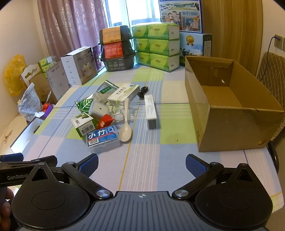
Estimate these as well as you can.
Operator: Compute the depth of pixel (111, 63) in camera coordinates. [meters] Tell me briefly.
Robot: The distance between the lens and pixel (111, 63) is 0.696 meters.
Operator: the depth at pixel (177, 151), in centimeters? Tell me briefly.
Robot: Pixel (177, 151) is at a depth of 30.6 centimeters.
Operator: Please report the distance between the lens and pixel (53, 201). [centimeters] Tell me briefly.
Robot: Along the camera's viewing axis, pixel (53, 201) is 4.3 centimeters out.
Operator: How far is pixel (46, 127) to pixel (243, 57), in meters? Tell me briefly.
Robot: Straight-line distance, pixel (46, 127) to pixel (243, 57): 1.215 meters.
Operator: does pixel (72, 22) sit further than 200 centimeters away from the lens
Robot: no
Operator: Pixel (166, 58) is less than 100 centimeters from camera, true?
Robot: yes
